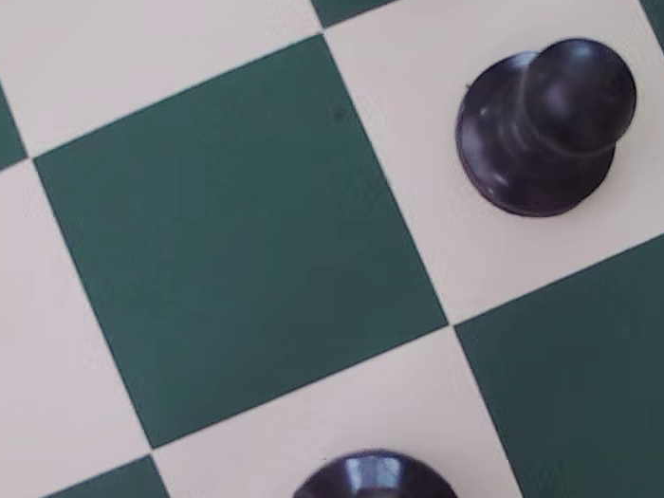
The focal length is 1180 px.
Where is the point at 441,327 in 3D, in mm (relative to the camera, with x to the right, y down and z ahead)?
(12, 9, 133)

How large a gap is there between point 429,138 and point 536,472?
0.041 meters

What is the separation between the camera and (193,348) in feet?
0.435

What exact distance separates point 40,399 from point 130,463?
1.3 centimetres

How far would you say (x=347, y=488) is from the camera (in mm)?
127

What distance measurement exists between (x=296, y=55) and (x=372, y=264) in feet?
0.085

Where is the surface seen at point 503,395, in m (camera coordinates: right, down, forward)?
(0.020, 0.017, 0.132)

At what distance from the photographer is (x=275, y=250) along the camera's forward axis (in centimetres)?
13.3

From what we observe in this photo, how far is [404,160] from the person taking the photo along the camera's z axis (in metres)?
0.134

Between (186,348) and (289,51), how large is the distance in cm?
3.6

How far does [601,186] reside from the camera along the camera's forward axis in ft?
0.440

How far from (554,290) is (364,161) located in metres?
0.026

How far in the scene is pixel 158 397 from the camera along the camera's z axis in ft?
0.434

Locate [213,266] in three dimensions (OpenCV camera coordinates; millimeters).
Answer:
(-13, 2, 133)

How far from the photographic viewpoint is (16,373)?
0.132 meters

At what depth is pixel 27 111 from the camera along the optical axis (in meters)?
0.134

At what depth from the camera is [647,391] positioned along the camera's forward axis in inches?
5.22
